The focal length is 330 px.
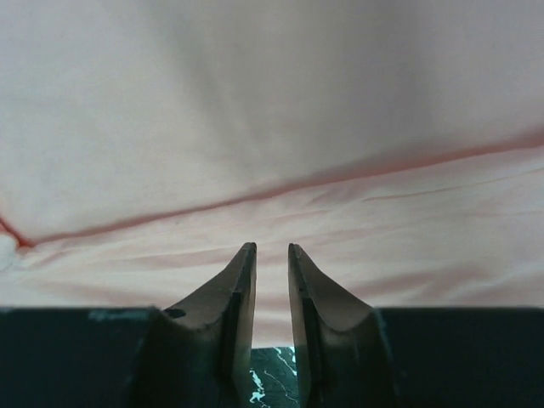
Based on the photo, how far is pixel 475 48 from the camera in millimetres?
124

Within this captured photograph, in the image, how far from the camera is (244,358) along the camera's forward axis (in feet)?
0.258

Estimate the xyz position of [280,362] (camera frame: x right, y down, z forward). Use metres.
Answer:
(0.003, 0.115, 0.245)

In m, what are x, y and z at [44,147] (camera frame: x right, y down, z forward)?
(-0.137, -0.036, 0.195)

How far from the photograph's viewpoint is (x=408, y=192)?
16.0 centimetres

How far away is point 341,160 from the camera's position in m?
0.160

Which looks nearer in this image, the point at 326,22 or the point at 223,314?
the point at 223,314

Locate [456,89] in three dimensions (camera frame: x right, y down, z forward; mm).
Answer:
(73, -48, 133)

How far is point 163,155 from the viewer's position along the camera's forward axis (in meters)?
0.180

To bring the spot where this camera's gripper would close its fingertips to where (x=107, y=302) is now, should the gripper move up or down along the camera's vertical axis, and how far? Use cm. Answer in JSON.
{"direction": "down", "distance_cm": 5.4}

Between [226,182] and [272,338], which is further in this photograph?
[272,338]

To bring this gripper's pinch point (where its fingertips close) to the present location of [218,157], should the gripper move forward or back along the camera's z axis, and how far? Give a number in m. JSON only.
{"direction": "forward", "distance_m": 0.024}

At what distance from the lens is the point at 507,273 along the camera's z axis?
0.172m

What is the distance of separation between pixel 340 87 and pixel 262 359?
200mm

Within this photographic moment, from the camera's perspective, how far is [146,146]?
179mm

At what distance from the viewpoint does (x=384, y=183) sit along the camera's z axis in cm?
16.1

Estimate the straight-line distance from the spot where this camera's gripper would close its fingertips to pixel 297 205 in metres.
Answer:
0.038

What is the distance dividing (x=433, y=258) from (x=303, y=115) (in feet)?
0.337

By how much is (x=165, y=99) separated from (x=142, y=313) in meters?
0.149

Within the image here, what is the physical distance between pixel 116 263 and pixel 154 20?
6.28 inches

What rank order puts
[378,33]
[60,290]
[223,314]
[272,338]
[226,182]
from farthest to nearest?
1. [60,290]
2. [272,338]
3. [226,182]
4. [378,33]
5. [223,314]

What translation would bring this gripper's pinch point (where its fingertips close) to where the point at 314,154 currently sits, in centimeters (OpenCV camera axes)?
(2.0, -4.5, 1.2)

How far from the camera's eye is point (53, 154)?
196 mm

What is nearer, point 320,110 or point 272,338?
point 320,110

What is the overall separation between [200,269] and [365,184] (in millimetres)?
120

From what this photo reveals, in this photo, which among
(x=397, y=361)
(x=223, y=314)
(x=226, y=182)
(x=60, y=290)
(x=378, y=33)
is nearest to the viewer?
(x=397, y=361)

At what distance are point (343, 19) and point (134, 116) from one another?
11.1 cm
